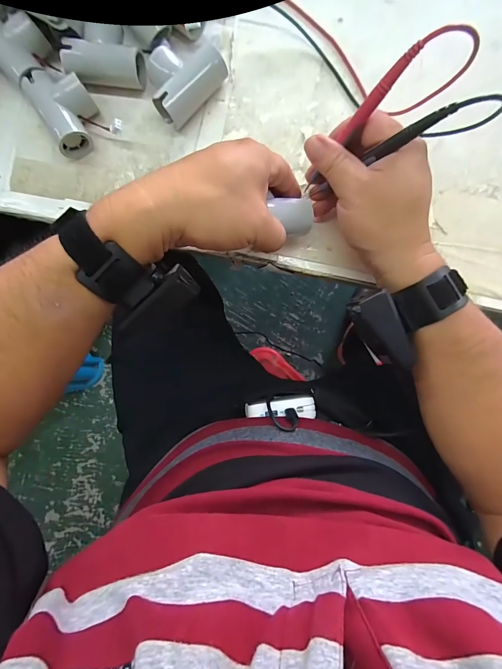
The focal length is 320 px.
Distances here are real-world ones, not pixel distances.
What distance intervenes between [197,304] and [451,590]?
429mm

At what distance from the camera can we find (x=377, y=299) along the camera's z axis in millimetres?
253

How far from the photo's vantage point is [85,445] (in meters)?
1.075

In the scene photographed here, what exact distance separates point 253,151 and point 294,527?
25.7 cm

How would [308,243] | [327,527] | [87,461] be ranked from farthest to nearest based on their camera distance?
[87,461]
[308,243]
[327,527]

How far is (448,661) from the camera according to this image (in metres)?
0.149

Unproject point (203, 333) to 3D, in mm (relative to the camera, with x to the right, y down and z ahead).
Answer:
(-75, -1, 510)

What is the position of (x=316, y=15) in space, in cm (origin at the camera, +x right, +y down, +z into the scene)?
(6.9, -33.5, 33.5)

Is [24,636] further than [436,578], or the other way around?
[436,578]

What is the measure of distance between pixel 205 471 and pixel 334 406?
0.614ft

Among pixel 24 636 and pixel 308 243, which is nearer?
pixel 24 636

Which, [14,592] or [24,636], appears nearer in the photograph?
[24,636]

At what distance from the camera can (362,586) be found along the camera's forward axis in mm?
173

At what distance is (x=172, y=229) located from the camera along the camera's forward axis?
21.4cm

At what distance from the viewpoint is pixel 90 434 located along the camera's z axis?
1073 mm

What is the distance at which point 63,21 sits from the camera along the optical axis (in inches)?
11.83

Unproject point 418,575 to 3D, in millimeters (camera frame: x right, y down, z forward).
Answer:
(94, 136, 180)

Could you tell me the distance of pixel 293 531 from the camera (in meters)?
0.203

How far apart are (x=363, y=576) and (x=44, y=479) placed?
1223 mm

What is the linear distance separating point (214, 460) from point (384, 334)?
6.91 inches

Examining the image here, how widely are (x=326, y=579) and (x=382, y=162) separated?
282mm

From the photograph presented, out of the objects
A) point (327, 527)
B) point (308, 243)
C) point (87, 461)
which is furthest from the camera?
point (87, 461)

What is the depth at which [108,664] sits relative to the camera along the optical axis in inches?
5.53
